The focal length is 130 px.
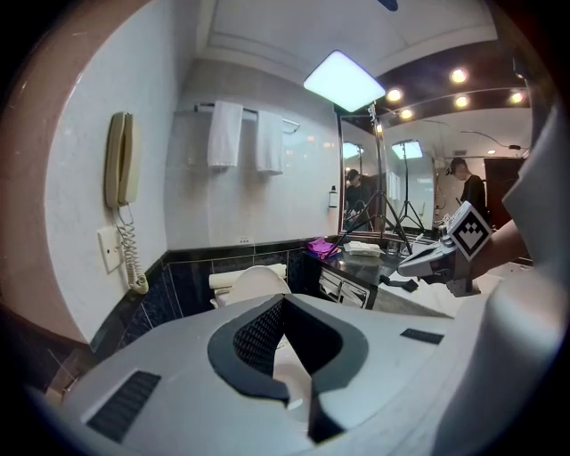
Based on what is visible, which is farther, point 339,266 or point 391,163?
point 391,163

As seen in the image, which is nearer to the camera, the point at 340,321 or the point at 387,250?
the point at 340,321

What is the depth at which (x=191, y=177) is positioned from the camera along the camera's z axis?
569mm

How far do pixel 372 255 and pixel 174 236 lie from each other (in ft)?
3.909

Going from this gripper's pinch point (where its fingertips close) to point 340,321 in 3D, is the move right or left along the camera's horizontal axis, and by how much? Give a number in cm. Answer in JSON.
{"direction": "right", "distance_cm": 2.4}

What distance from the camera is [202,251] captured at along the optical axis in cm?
63.3

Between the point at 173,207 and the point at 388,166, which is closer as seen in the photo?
the point at 173,207

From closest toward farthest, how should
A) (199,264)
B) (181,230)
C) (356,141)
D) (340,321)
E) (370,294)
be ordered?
1. (340,321)
2. (370,294)
3. (181,230)
4. (199,264)
5. (356,141)

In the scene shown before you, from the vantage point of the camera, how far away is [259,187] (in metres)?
0.738

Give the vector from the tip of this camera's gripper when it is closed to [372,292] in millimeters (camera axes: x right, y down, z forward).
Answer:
(386, 243, 383)

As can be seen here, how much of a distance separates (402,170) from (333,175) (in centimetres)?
79.3

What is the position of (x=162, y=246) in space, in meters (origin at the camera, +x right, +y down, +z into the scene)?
(-0.555, 0.096, 0.494)

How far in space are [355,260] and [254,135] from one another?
961 mm

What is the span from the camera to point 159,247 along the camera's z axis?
18.32 inches

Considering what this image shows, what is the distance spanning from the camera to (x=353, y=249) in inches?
34.03

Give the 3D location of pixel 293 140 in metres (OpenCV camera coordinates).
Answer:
(0.068, -0.563, 0.799)

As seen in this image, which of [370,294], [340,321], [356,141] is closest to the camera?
[340,321]

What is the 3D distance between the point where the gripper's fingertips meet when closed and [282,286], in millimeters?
577

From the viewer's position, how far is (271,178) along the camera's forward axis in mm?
764

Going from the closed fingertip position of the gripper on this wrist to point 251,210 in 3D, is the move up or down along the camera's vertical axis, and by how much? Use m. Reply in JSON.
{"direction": "up", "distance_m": 0.136}

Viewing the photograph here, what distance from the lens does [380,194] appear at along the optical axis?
684 millimetres

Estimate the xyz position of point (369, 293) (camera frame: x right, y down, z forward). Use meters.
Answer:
(0.387, 0.307, 0.508)

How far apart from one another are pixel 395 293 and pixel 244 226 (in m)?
0.775

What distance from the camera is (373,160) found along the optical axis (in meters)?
0.958

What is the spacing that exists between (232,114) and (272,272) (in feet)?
2.625

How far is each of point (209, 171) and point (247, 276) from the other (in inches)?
21.44

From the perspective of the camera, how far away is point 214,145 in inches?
20.51
